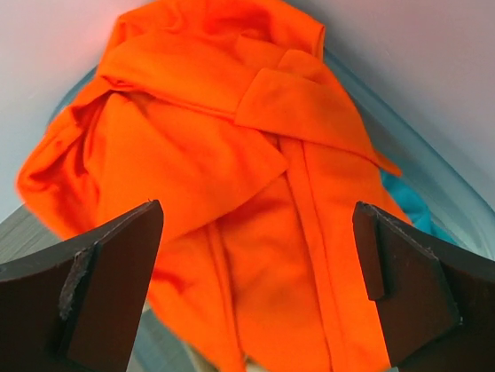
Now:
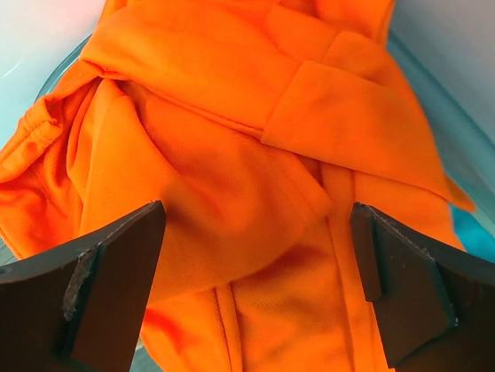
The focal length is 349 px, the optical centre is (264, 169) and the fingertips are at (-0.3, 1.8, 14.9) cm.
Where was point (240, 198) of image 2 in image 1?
[220, 161]
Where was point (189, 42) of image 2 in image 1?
[178, 60]
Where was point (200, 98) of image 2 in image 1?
[188, 96]
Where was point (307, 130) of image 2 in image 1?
[266, 113]
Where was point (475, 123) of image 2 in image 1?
[394, 111]
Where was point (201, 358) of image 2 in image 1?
[199, 294]
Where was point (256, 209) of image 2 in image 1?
[233, 168]
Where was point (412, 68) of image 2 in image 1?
[345, 76]
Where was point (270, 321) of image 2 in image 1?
[250, 255]
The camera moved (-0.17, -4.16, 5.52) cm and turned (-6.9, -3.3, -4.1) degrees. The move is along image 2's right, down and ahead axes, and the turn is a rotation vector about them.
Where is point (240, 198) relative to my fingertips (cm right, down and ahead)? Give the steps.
Match in image 1: (220, 161)
Lens distortion: small
Without the rotation = (220, 161) rotated by (6.9, 3.3, 4.1) degrees = (242, 116)
Disparity in y = 116 - 198 = -82 px
Pixels from centre = 116 - 169 = -53 px
Depth = (focal length * move down - pixels from centre * move ahead) / disparity = (349 * (-4.16) - (-53) * 5.52) / (-82) = (-1451.84 - (-292.56)) / (-82) = -1159.28 / (-82) = 14.1 cm
Right of the camera = (x - centre x) * depth / focal length = (240 - 264) * 14.1 / 349 = -1.0 cm
Down from the camera = (y - centre y) * depth / focal length = (198 - 169) * 14.1 / 349 = 1.2 cm
From the fingertips = (right, down, depth) - fingertips = (-1.0, 1.2, 14.1) - (-0.3, 1.8, 14.9) = (-0.7, -0.6, -0.8) cm
If I closed now, would that point be between the fingertips? maybe
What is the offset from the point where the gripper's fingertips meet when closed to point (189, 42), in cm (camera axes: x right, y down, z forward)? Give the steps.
Match in image 1: (178, 60)
Lens distortion: small
Without the rotation = (178, 60) rotated by (6.9, 3.3, 4.1) degrees = (205, 8)
Disparity in y = 8 - 42 = -34 px
Pixels from centre = 8 - 169 = -161 px
Depth = (focal length * move down - pixels from centre * move ahead) / disparity = (349 * (-4.16) - (-161) * 5.52) / (-34) = (-1451.84 - (-888.72)) / (-34) = -563.12 / (-34) = 16.6 cm
Right of the camera = (x - centre x) * depth / focal length = (189 - 264) * 16.6 / 349 = -3.6 cm
Down from the camera = (y - centre y) * depth / focal length = (42 - 169) * 16.6 / 349 = -6.0 cm
From the fingertips = (right, down, depth) - fingertips = (-3.6, -6.0, 16.6) - (-0.3, 1.8, 14.9) = (-3.3, -7.8, 1.7) cm
If I closed now, would that point be between the fingertips? no
